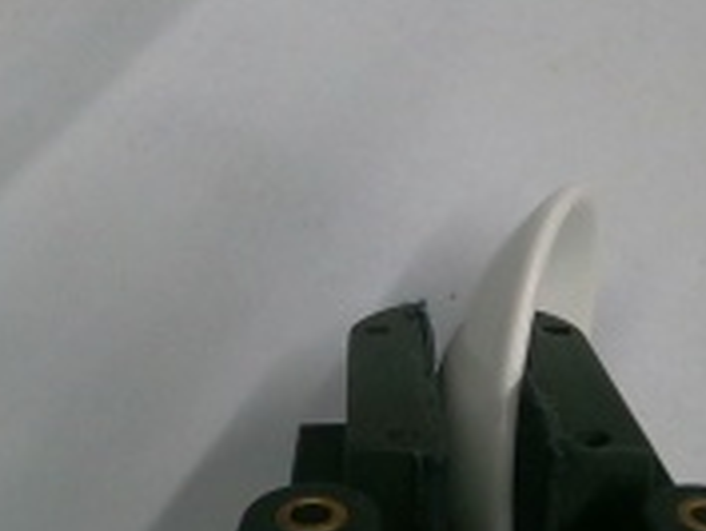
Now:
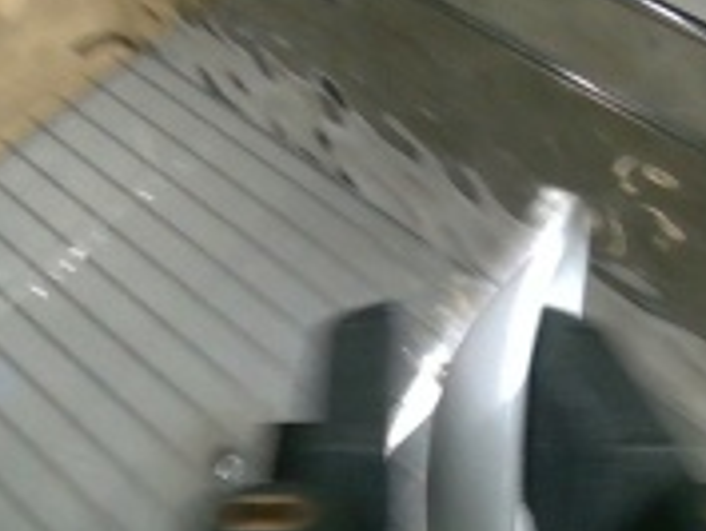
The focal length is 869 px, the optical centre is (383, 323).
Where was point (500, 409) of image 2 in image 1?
moved
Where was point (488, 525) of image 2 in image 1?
moved
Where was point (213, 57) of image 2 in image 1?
out of view
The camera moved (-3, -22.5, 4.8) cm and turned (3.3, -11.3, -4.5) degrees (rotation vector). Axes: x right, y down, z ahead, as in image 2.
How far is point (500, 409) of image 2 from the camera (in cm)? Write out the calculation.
In image 1: it moved, so can't triangulate
Depth by eye ≈ 9.5 cm
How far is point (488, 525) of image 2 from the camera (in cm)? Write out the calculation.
In image 1: it moved, so can't triangulate
Depth by eye ≈ 9.3 cm
